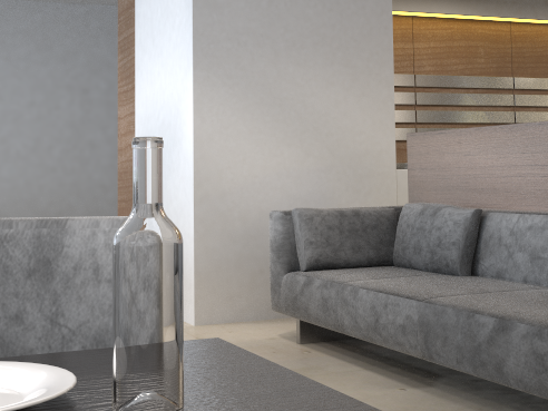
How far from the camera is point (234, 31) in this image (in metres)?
5.46

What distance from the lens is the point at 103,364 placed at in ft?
3.06

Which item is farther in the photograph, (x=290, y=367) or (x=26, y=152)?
(x=26, y=152)

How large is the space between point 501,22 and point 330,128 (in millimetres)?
2649

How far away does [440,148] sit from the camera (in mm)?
4963

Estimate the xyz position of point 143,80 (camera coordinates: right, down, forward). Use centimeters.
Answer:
(-84, -81, 637)

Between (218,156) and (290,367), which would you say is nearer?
(290,367)

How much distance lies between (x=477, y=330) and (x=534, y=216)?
0.95m

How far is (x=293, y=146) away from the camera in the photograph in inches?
221

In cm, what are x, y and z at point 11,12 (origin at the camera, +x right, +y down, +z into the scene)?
(-250, -184, 941)

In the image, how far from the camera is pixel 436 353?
3.50 m

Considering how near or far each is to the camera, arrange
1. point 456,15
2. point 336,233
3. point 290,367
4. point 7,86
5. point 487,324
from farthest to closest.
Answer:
point 7,86 → point 456,15 → point 336,233 → point 290,367 → point 487,324

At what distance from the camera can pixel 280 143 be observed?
18.3ft

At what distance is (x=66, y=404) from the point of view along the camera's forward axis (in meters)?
0.77

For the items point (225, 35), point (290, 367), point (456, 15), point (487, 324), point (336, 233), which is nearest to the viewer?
point (487, 324)

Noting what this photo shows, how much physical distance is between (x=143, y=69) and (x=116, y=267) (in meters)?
5.76

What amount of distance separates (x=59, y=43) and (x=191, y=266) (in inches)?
190

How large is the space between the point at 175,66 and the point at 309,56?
2.54ft

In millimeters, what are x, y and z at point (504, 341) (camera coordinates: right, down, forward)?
(718, 422, 3105)

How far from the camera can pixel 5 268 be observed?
1101mm

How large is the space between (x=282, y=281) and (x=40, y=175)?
5.28 metres

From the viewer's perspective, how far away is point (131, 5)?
666 centimetres

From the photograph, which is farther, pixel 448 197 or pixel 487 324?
pixel 448 197
